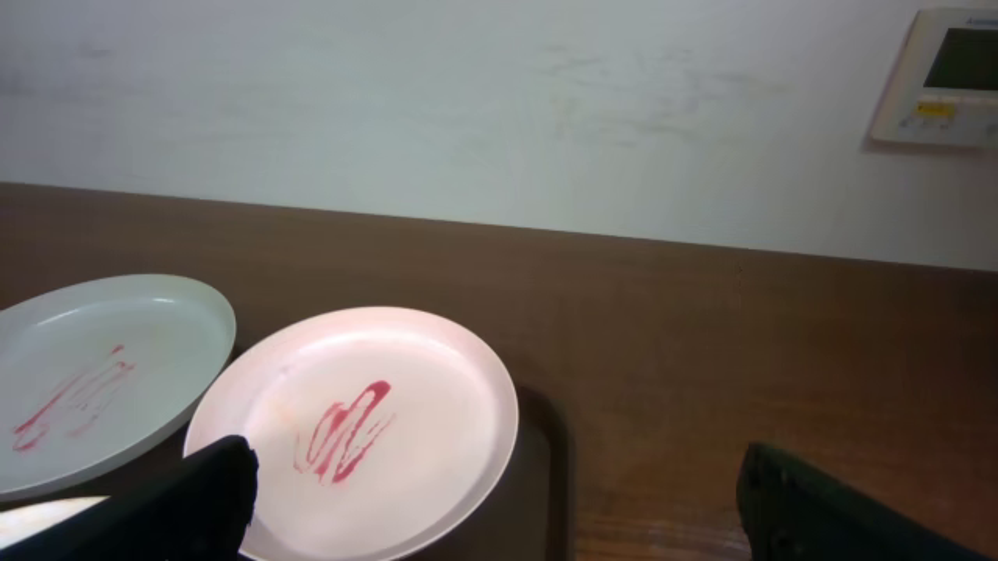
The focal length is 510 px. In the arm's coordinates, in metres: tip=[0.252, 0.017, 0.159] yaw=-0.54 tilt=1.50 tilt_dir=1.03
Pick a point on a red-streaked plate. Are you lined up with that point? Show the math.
Red-streaked plate: at (365, 399)
Spot straight below the gripper: below the picture
Error right in the picture ≈ -0.079 m
Error up in the picture ≈ 0.185 m
Picture right, in the arm's axes = (cos(yaw), sin(yaw)) = (cos(-0.54), sin(-0.54)) = (0.858, -0.514)
Picture up, in the arm's axes = (-sin(yaw), cos(yaw)) = (0.514, 0.858)
Move = error right × picture right + error up × picture up = -0.079 × (0.858, -0.514) + 0.185 × (0.514, 0.858) = (0.027, 0.199) m
Target = tip + move = (0.252, 0.017) + (0.027, 0.199) = (0.279, 0.216) m
Length of the move = √(0.027² + 0.199²) = 0.201 m
Lined up (within 0.02 m)? 0.201 ≥ 0.02, so no
